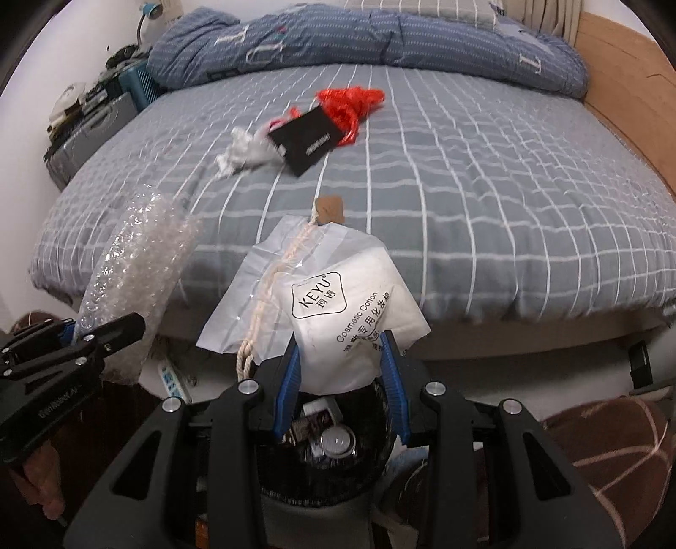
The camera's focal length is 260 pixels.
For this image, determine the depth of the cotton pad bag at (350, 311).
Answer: 11.0 cm
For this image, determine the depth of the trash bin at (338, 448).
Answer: 46.2 cm
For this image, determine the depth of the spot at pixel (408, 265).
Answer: 21.1 cm
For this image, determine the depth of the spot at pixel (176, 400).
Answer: 6.2 cm
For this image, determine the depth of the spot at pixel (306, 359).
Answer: 10.7 cm
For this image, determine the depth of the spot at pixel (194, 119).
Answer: 45.3 cm
